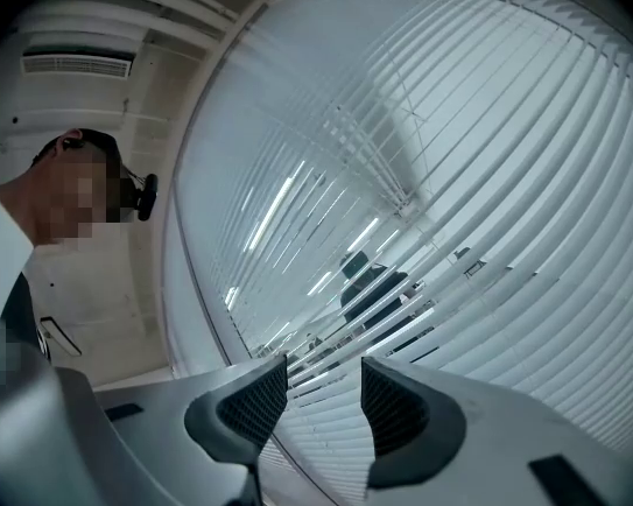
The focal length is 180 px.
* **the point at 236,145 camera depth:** 35.6 centimeters
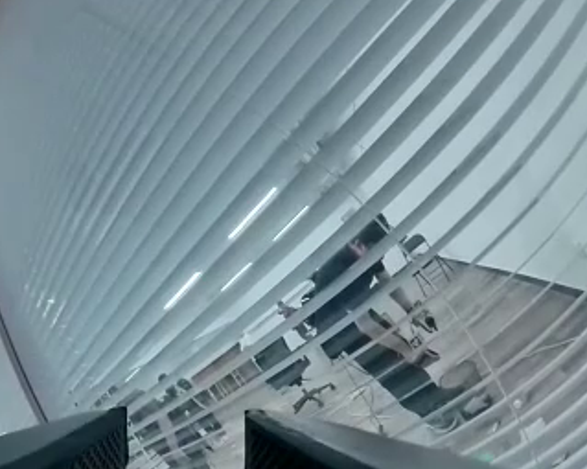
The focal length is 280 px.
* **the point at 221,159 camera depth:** 20.0 centimeters
